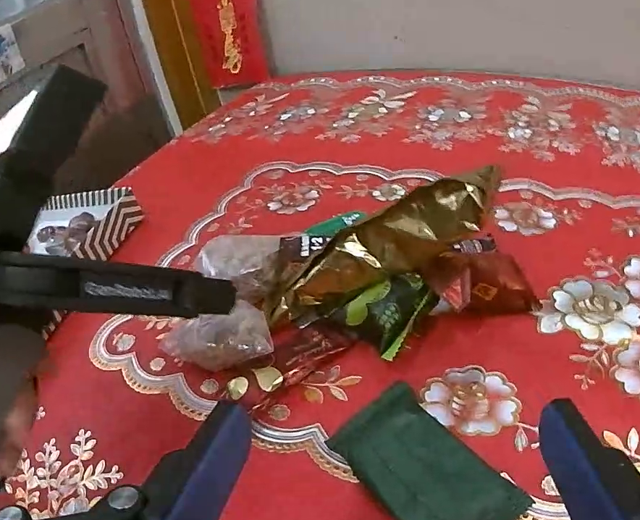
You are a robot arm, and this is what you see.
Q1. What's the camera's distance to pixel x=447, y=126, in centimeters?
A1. 46.0 centimeters or so.

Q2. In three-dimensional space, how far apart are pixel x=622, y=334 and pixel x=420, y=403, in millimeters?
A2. Approximately 128 millimeters.

